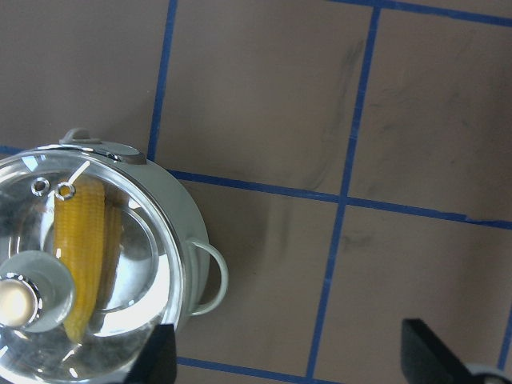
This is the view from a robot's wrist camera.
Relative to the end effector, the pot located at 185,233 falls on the left.
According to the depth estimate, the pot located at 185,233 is 36 centimeters from the camera.
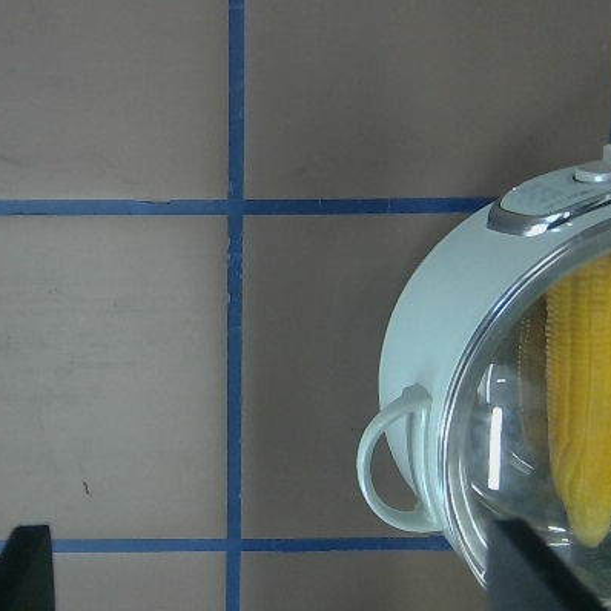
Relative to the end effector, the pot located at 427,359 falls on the right.
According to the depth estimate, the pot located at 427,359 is 37 centimeters from the camera.
